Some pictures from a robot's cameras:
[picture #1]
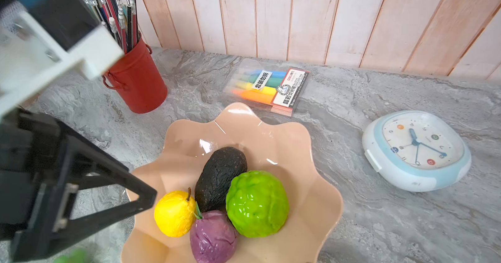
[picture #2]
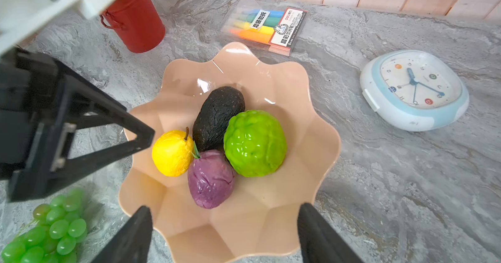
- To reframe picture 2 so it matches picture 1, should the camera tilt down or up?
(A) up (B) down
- (A)
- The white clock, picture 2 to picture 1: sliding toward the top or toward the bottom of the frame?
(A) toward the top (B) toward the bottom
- (B)
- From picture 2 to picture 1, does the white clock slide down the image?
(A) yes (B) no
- (A)
